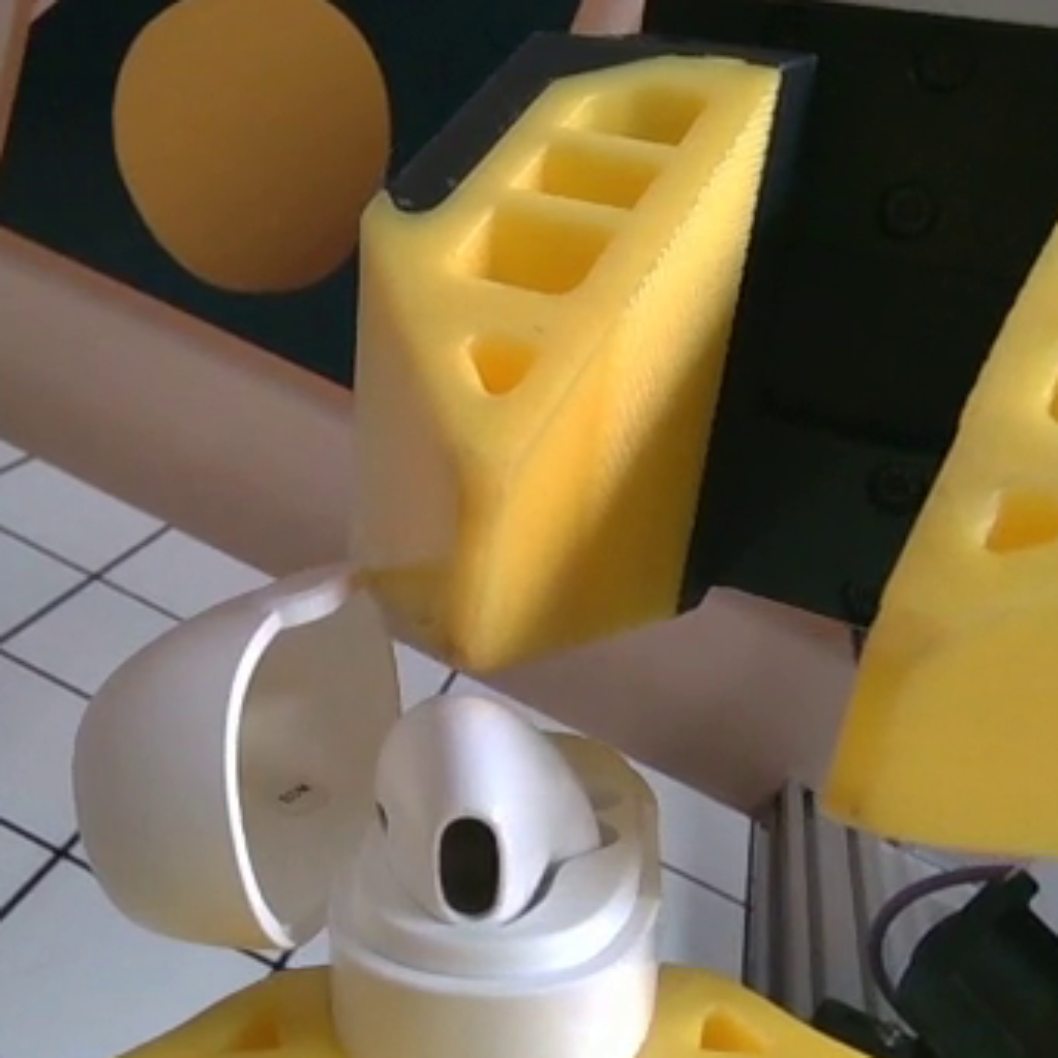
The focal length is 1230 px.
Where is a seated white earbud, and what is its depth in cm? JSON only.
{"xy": [482, 805], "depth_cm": 7.2}
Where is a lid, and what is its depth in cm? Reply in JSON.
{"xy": [228, 743], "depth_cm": 7.2}
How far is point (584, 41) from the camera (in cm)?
12.3
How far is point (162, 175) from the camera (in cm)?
75.4
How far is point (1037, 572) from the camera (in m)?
0.071
